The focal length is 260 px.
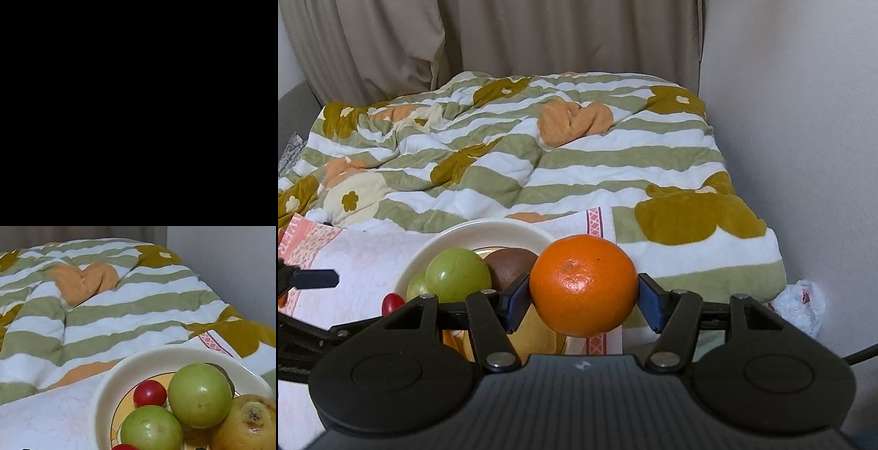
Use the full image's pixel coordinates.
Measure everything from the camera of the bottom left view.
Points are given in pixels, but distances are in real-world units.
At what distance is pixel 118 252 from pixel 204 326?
19.77 inches

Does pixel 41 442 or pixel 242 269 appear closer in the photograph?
pixel 41 442

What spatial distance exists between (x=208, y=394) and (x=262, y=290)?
0.760 m

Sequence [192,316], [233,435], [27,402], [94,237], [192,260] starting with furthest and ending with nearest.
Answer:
[94,237] > [192,260] > [192,316] > [27,402] > [233,435]

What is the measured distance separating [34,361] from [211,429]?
1.289ft

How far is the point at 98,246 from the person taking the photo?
3.490 ft

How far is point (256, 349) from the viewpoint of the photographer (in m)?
0.495

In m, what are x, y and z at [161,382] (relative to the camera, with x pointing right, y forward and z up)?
(0.025, 0.277, -0.047)

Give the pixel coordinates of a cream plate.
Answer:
(102, 400)

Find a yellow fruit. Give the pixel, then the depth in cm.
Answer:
(250, 430), 18.6 cm

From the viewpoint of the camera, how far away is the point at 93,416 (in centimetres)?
21.1

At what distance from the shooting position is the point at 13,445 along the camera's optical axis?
0.213 meters

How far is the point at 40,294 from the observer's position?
0.663m

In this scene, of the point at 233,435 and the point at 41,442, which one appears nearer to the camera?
the point at 233,435

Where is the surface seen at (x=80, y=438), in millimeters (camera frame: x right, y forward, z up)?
(-54, 228, -93)

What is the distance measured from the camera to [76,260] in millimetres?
936

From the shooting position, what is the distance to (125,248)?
1019 millimetres

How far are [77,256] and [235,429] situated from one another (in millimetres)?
926

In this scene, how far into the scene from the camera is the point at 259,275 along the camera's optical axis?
815 millimetres

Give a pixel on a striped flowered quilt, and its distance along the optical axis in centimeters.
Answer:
(29, 316), 59.8 centimeters
